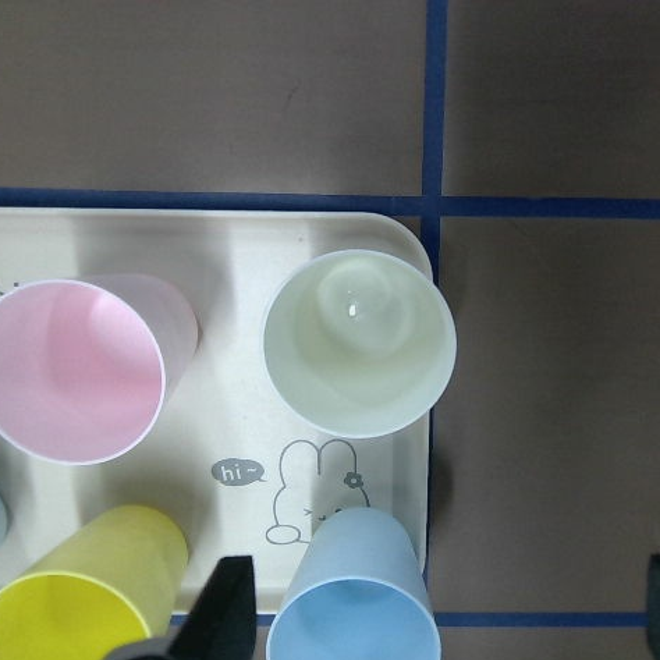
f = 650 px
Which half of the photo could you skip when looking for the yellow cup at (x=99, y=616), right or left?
right
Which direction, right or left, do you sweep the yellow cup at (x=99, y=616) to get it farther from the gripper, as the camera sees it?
left
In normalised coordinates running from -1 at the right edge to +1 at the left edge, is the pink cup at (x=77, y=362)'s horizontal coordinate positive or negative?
positive
